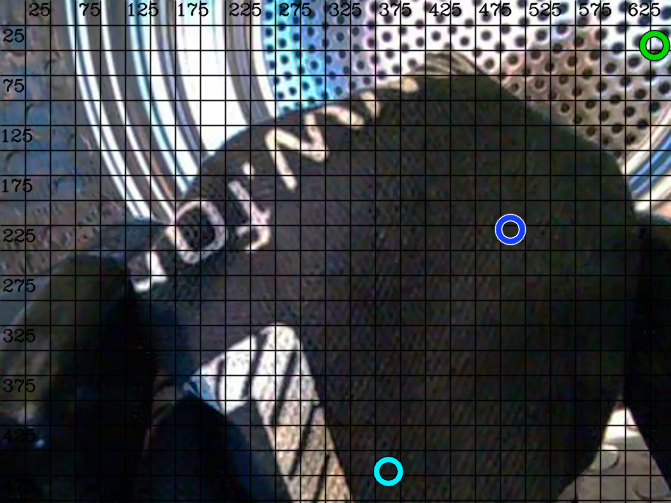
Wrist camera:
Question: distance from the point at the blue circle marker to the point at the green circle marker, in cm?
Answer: 41.4 cm

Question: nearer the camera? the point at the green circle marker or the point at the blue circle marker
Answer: the point at the blue circle marker

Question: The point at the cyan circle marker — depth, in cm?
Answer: 6.8 cm

